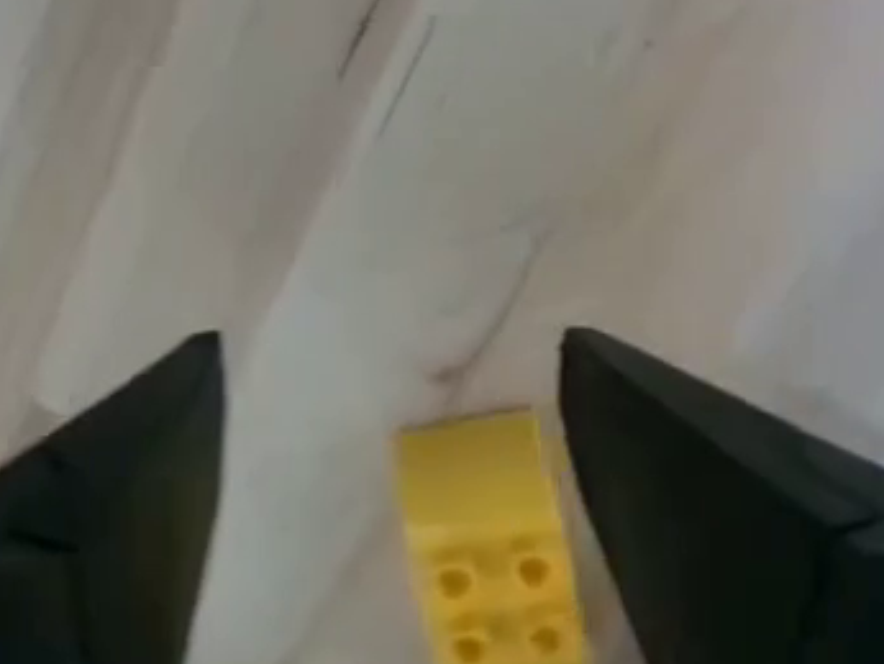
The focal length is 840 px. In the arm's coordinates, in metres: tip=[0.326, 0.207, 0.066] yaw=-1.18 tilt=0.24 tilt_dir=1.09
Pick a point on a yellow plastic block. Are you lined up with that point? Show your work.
Yellow plastic block: at (493, 572)
Spot straight below the gripper: (430, 269)
Offset right in the image ≈ 0.016 m
Offset up in the image ≈ -0.059 m
Image right, in the arm's axes = (cos(yaw), sin(yaw)) = (cos(-1.18), sin(-1.18)) = (0.381, -0.925)
Image up, in the arm's axes = (-sin(yaw), cos(yaw)) = (0.925, 0.381)
Move = offset right · image right + offset up · image up = 0.016 · (0.381, -0.925) + (-0.059) · (0.925, 0.381) = (-0.048, -0.037) m
Target = tip + move = (0.326, 0.207) + (-0.048, -0.037) = (0.278, 0.170) m
Distance to move = √((-0.048)² + (-0.037)²) = 0.061 m
Lined up (within 0.02 m)? 0.061 ≥ 0.02, so no
